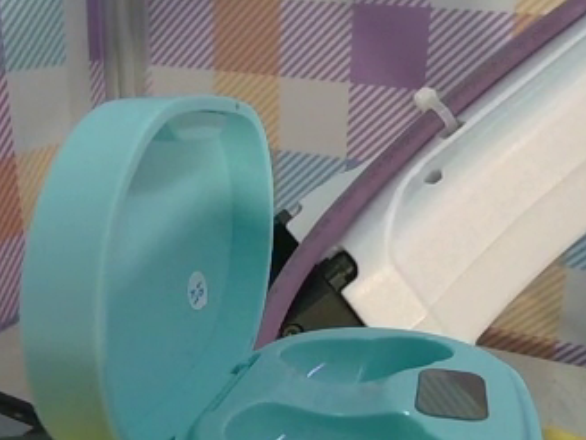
Operator: Determine whether point <420, 2> is positioned at a distance of less than 320mm from the camera.
Robot: no
Operator: the depth at point <33, 79>?
Robot: 789mm
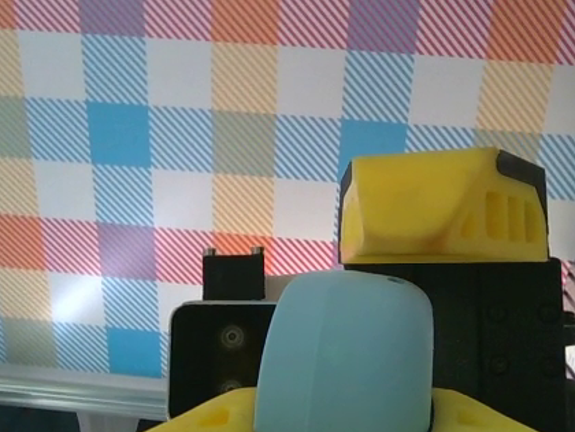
Operator: Determine whether point <548, 362> is positioned at a distance of less than 85mm from the camera.
Robot: no
Operator: the depth at point <418, 339>?
Robot: 81mm
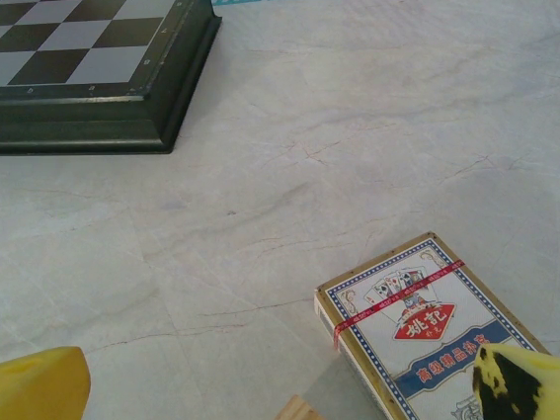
Operator: Determine whether point <14, 76> is positioned at a distance of less than 600mm from the camera.
Robot: yes
Operator: the depth at point <90, 416>?
Robot: 148mm
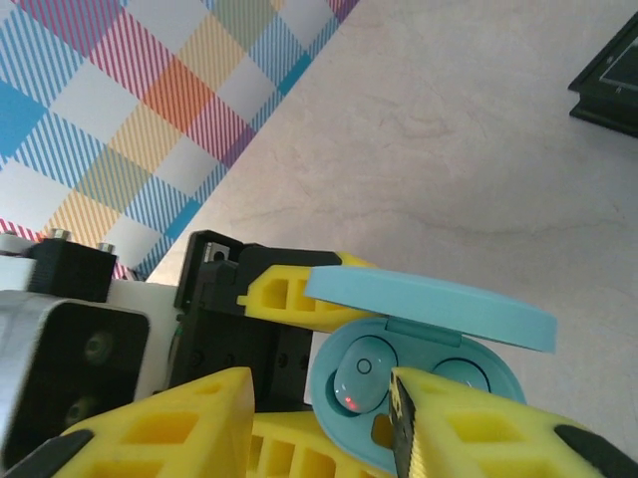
Operator: Determine whether point <477, 407> is positioned at a distance of less than 100mm from the camera.
Robot: yes
Operator: the depth at point <316, 189>?
Robot: 550mm
